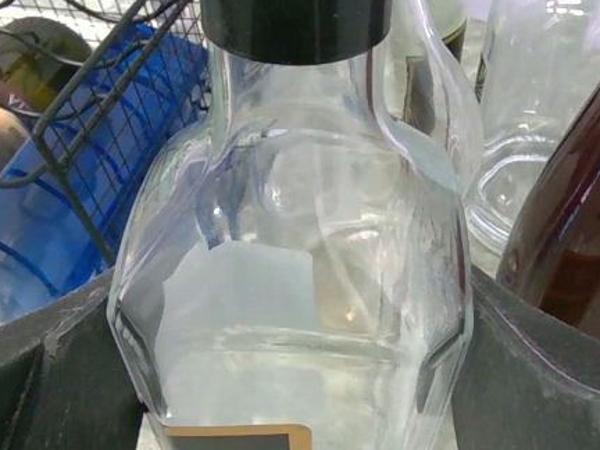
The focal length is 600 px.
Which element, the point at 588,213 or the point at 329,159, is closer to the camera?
the point at 329,159

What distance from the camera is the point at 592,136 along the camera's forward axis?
145 mm

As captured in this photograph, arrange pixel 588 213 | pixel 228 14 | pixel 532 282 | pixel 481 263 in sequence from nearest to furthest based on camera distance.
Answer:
1. pixel 228 14
2. pixel 588 213
3. pixel 532 282
4. pixel 481 263

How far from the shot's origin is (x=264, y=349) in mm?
99

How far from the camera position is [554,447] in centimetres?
7.6

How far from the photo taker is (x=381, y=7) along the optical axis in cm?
8.6

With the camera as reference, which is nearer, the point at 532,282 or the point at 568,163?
the point at 568,163

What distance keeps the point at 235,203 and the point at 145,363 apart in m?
0.031

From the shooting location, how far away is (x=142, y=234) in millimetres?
105

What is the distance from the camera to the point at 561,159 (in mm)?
159

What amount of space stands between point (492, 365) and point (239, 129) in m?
0.058

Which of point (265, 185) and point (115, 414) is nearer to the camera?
point (265, 185)

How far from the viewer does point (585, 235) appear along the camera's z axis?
152 mm

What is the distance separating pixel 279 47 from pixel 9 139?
0.981 ft

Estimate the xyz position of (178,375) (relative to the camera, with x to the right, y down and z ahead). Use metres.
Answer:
(-0.020, 0.025, 0.102)

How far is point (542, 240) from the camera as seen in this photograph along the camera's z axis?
0.168 m

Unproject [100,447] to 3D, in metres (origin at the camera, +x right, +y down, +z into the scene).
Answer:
(-0.036, 0.040, 0.113)

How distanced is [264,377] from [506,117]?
0.754 feet

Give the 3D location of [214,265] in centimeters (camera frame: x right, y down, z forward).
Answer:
(-1.4, 0.6, 9.8)

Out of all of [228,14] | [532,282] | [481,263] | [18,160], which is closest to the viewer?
[228,14]

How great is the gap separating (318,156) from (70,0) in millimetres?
476

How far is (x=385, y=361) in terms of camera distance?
10.2cm

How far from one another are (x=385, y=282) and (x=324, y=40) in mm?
40
